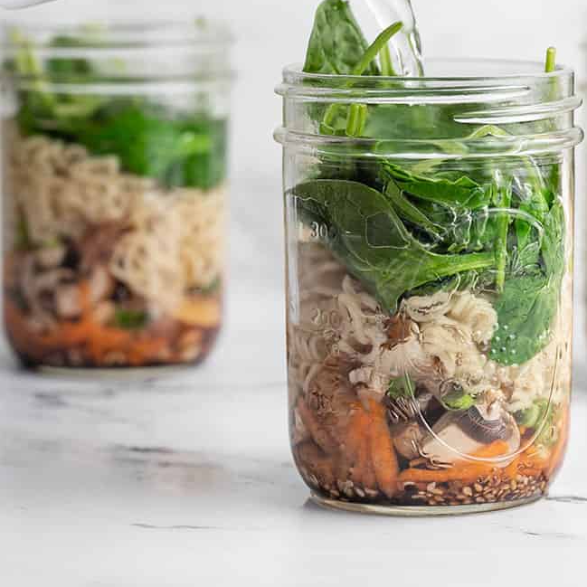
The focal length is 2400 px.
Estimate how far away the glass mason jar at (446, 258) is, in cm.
68.4
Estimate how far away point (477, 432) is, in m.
0.683
